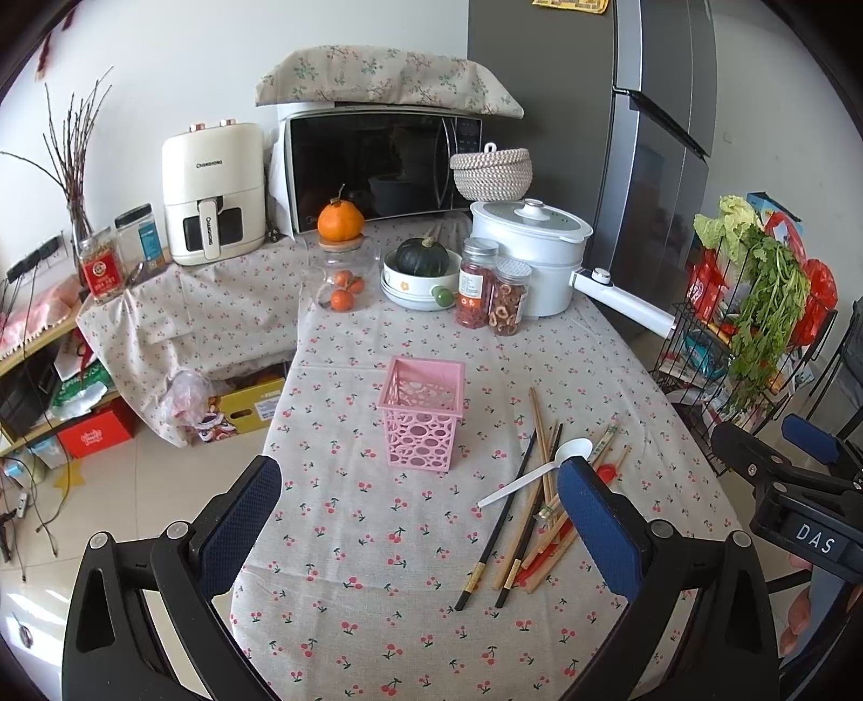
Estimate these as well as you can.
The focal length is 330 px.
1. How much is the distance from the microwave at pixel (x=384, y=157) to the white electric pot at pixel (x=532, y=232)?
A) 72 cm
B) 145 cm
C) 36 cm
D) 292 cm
C
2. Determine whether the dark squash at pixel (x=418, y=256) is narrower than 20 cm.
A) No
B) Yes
B
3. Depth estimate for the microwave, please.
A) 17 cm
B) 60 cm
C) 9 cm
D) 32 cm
B
